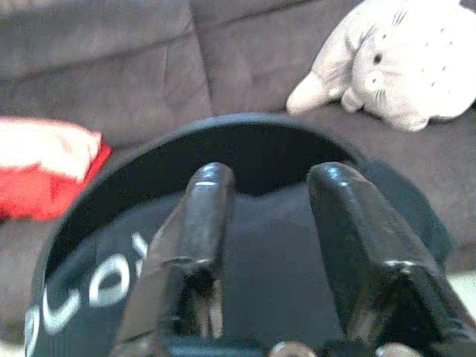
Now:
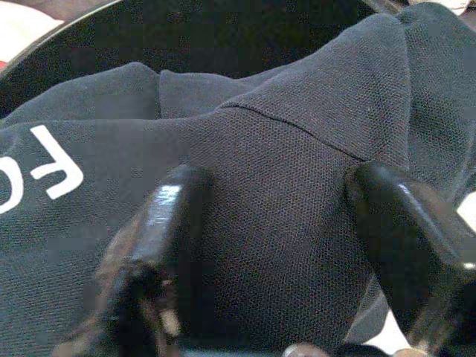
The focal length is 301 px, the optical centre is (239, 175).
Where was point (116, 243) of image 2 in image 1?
on the gripper
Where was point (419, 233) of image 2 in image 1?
on the gripper
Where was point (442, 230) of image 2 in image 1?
on the gripper
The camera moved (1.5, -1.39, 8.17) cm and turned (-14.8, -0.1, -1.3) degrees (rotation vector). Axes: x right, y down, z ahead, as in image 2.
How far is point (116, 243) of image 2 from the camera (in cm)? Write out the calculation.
In image 1: it moves with the camera, so can't triangulate
Depth ≈ 6.3 cm
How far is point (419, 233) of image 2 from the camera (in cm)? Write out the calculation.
In image 1: it moves with the camera, so can't triangulate
Depth ≈ 6.4 cm
